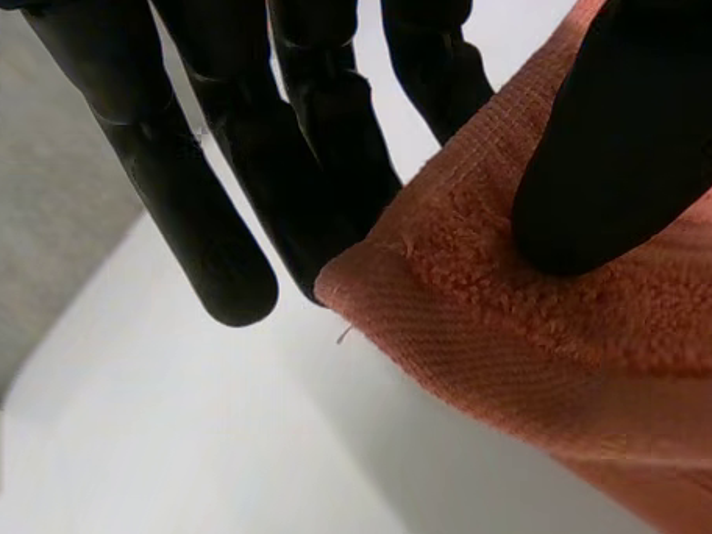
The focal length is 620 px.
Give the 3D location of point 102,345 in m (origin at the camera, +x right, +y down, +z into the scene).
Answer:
(-0.193, 0.061, 0.478)

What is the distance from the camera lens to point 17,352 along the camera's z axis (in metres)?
0.583

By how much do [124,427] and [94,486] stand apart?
0.122 feet

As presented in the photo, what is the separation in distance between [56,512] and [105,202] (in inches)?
11.64

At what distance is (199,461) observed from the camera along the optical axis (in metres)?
0.304

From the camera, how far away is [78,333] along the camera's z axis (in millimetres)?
531

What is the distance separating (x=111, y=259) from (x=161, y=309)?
17.6 centimetres

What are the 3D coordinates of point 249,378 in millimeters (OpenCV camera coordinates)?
(-54, 57, 315)

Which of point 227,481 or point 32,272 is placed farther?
point 32,272

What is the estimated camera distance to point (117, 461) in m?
0.359

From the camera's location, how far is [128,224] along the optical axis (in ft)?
1.947

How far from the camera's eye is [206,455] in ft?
0.989

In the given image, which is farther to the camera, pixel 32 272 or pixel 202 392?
pixel 32 272

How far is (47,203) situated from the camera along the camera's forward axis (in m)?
0.560

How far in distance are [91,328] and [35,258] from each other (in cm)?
10.3

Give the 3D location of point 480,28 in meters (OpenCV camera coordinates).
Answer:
(0.071, -0.134, 0.352)

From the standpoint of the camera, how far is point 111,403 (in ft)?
1.346

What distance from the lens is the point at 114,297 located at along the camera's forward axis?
518 mm

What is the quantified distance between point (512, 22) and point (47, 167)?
1.362ft

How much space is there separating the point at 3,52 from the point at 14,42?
0.44 inches
